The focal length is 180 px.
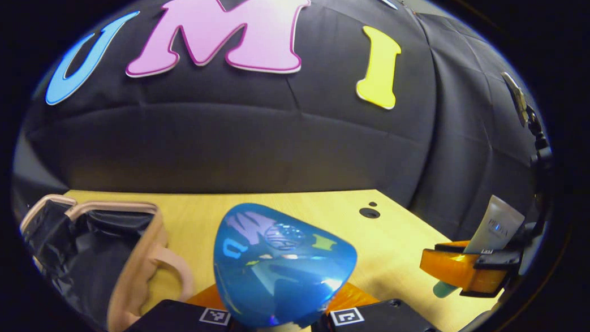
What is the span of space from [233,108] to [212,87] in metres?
0.069

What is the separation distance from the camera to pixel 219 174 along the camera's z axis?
401 mm

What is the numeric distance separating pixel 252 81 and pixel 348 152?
1.002 ft

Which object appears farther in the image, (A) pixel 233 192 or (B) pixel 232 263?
(A) pixel 233 192

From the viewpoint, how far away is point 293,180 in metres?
0.463

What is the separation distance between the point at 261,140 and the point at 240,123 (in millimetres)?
64

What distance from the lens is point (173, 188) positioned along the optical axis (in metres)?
0.381

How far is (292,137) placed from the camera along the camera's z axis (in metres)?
0.404

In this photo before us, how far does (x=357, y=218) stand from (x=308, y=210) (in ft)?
0.397

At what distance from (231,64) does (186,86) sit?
0.102 m

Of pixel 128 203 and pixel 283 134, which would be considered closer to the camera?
pixel 128 203

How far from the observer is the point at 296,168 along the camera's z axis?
0.448m

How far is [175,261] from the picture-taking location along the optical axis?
0.501 ft

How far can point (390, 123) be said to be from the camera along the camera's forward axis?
0.457m

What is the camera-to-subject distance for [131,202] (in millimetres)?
212

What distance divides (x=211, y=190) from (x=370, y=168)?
0.450m

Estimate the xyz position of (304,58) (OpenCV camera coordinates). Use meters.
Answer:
(0.025, -0.264, 0.326)

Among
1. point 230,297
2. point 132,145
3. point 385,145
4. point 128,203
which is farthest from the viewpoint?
point 385,145

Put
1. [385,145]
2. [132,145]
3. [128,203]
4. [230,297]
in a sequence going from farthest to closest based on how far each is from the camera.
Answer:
1. [385,145]
2. [132,145]
3. [128,203]
4. [230,297]

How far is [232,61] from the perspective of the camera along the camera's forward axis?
11.32 inches

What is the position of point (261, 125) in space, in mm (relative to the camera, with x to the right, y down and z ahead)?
(-70, -98, 371)

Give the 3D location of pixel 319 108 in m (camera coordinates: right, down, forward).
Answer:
(0.056, -0.147, 0.388)
